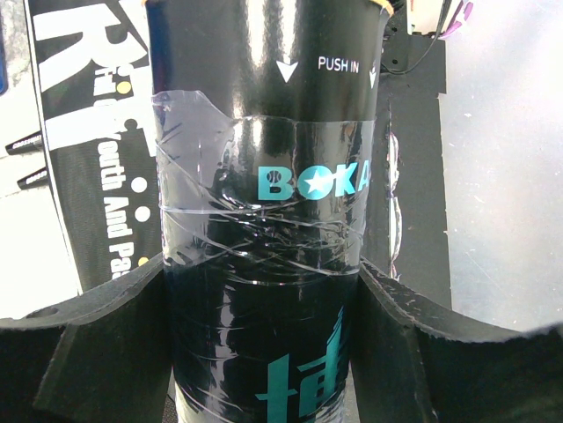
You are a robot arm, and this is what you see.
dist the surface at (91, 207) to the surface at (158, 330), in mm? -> 204
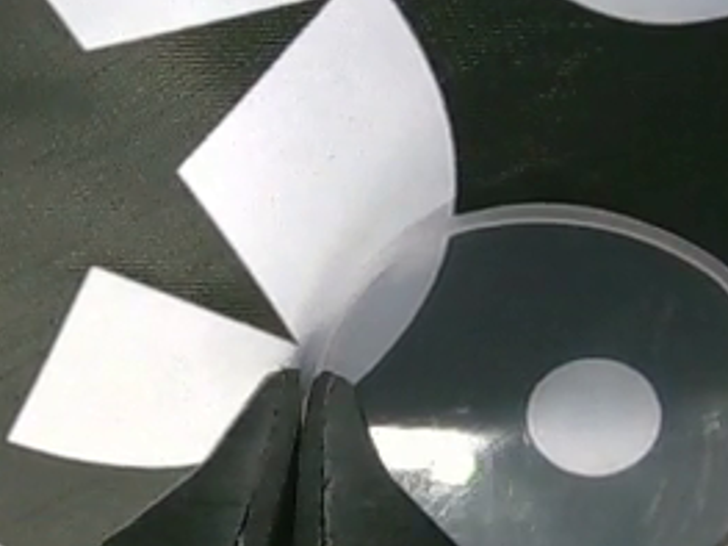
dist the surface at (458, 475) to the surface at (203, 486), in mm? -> 59
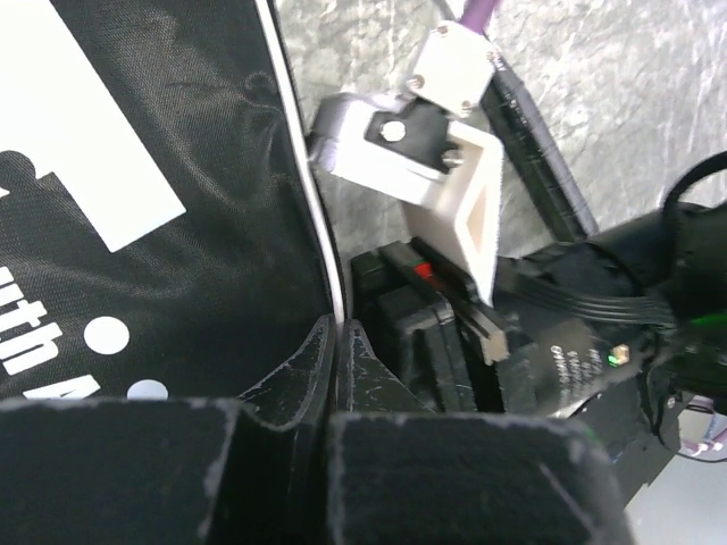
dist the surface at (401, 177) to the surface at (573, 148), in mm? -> 250
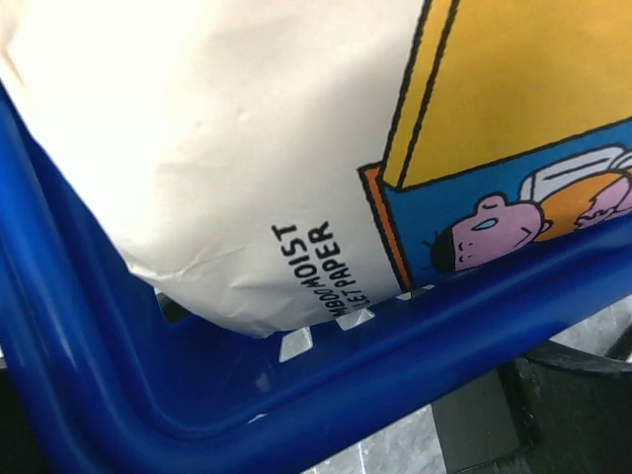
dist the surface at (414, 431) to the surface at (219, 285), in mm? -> 240
